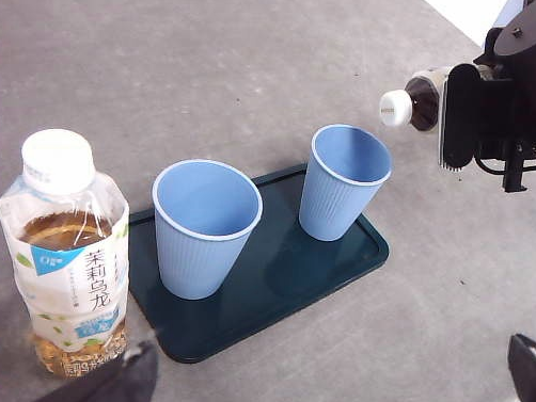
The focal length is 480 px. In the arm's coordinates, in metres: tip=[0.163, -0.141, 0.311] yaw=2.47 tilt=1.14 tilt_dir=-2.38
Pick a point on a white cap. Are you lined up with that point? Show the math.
White cap: at (57, 155)
Where the gripper would land, going straight down: below the picture
Gap right in the picture ~ -0.122 m
Gap up in the picture ~ 0.133 m
Picture right, in the arm's axes = (cos(yaw), sin(yaw)) = (cos(2.47), sin(2.47)) = (-0.783, 0.622)
Picture up, in the arm's axes = (-sin(yaw), cos(yaw)) = (-0.622, -0.783)
Move = gap right * picture right + gap up * picture up = -0.122 * (-0.783, 0.622) + 0.133 * (-0.622, -0.783) = (0.013, -0.180) m
New position = tip + move = (0.163, -0.141) + (0.013, -0.180) = (0.176, -0.321) m
Distance to move = sqrt(0.013**2 + (-0.180)**2) = 0.180 m
Lined up (within 0.02 m)? 0.180 >= 0.02, so no
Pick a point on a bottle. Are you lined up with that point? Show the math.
Bottle: at (64, 212)
Where the gripper would land, going straight down: below the picture
Gap right in the picture ~ -0.120 m
Gap up in the picture ~ 0.125 m
Picture right, in the arm's axes = (cos(yaw), sin(yaw)) = (cos(2.47), sin(2.47)) = (-0.783, 0.622)
Picture up, in the arm's axes = (-sin(yaw), cos(yaw)) = (-0.622, -0.783)
Move = gap right * picture right + gap up * picture up = -0.120 * (-0.783, 0.622) + 0.125 * (-0.622, -0.783) = (0.016, -0.173) m
New position = tip + move = (0.163, -0.141) + (0.016, -0.173) = (0.179, -0.314) m
Distance to move = sqrt(0.016**2 + (-0.173)**2) = 0.174 m
Lined up (within 0.02 m)? 0.174 >= 0.02, so no
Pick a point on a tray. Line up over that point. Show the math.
Tray: at (285, 269)
Where the gripper would land, going straight down: below the picture
Gap right in the picture ~ 0.027 m
Gap up in the picture ~ 0.264 m
Picture right, in the arm's axes = (cos(yaw), sin(yaw)) = (cos(2.47), sin(2.47)) = (-0.783, 0.622)
Picture up, in the arm's axes = (-sin(yaw), cos(yaw)) = (-0.622, -0.783)
Move = gap right * picture right + gap up * picture up = 0.027 * (-0.783, 0.622) + 0.264 * (-0.622, -0.783) = (-0.185, -0.190) m
New position = tip + move = (0.163, -0.141) + (-0.185, -0.190) = (-0.022, -0.331) m
Distance to move = sqrt((-0.185)**2 + (-0.190)**2) = 0.265 m
Lined up before moving (within 0.02 m)? 0.265 >= 0.02, so no
